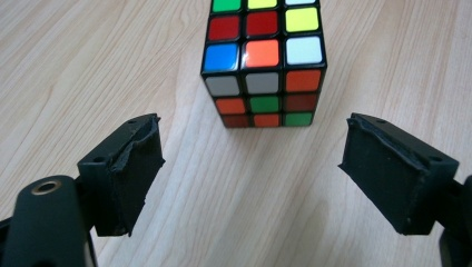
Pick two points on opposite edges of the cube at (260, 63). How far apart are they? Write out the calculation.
Physical size ≈ 5.5 cm
Edge pixels: (202, 63), (326, 63)
Apparent size = 326 - 202 = 124 px
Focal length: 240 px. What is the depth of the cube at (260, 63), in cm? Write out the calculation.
Distance from the camera = focal length * physical size / apparent size = 240 * 5.5 / 124 = 10.6 cm
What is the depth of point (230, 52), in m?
0.11
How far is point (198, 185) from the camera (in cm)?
14.7
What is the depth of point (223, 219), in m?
0.14
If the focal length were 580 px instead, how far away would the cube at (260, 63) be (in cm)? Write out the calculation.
Distance from the camera = focal length * physical size / apparent size = 580 * 5.5 / 124 = 25.7 cm
